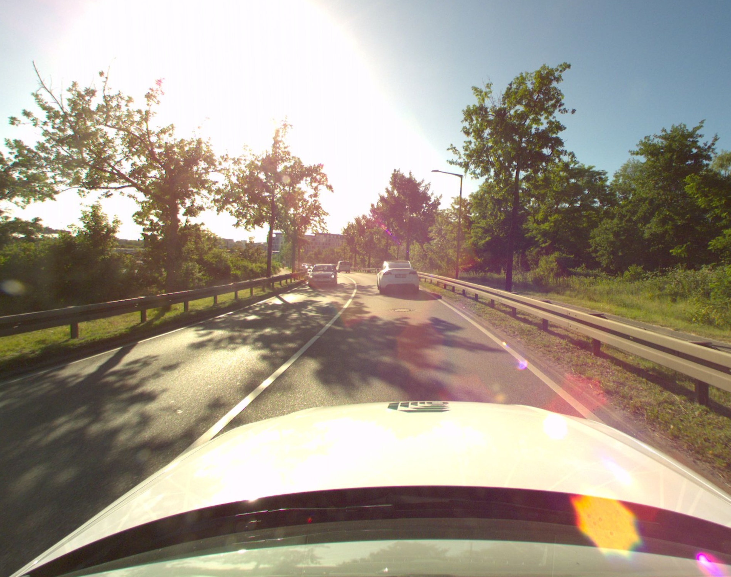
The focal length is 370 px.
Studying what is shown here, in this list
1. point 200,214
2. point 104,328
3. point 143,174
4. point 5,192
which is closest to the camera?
point 104,328

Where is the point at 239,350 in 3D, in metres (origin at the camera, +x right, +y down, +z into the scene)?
(-2.19, 1.09, 7.16)

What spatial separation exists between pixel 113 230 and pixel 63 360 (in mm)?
9379

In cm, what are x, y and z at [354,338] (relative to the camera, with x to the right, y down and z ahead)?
(-17, 98, 762)

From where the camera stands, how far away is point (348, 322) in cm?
983

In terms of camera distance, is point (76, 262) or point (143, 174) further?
point (76, 262)

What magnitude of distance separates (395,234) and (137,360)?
42132 millimetres

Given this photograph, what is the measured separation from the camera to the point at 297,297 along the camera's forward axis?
17648 mm

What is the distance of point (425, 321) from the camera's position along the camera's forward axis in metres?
9.39

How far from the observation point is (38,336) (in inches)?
324

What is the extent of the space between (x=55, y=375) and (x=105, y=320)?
15.2 feet

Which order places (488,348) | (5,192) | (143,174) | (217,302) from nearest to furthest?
(488,348)
(143,174)
(217,302)
(5,192)

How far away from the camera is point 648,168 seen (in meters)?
19.9

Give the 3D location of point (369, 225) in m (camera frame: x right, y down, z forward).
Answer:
(0.98, -9.67, 57.56)

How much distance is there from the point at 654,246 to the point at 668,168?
4.83m

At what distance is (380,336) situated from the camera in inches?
305

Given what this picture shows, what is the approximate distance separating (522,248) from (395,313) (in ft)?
96.0

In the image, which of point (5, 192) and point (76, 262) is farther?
point (5, 192)

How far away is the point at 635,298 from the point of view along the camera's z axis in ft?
45.3

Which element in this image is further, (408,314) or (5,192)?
(5,192)

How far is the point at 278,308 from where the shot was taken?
13.6 metres

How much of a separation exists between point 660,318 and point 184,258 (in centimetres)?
2464

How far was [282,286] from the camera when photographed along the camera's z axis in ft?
74.8
